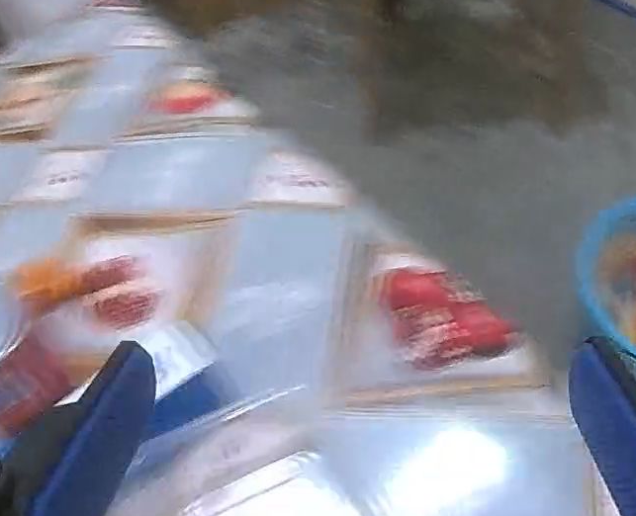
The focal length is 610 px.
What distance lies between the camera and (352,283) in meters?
0.36

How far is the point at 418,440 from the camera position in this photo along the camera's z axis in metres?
0.29

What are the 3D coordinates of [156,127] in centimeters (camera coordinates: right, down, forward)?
(-13.3, -10.5, 47.9)

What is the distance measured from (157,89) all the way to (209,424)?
0.32m

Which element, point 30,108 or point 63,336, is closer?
point 63,336

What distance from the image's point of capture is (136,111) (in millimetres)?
498

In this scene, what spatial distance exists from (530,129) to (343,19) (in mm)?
588

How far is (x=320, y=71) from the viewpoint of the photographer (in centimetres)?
130.4

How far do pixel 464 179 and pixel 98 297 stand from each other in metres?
0.80

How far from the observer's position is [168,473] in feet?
0.99

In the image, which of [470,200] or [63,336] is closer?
[63,336]

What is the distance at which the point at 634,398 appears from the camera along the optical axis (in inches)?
3.53

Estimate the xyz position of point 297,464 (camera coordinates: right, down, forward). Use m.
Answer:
(-0.012, 0.104, 0.296)

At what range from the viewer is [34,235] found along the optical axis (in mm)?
426

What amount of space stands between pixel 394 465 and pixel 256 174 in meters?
0.23

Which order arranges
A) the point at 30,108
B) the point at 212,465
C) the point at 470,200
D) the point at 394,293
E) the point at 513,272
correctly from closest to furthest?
the point at 212,465 → the point at 394,293 → the point at 30,108 → the point at 513,272 → the point at 470,200

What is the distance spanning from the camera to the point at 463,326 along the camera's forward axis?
12.89 inches

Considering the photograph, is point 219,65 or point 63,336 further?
point 219,65

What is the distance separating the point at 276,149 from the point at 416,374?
20.6cm

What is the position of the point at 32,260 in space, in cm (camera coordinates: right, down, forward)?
(-20.8, 0.6, 40.9)

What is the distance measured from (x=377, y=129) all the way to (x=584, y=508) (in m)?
0.96

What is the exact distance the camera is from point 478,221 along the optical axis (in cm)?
98.7

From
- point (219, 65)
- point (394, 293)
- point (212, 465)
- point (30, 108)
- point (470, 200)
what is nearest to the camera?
point (212, 465)
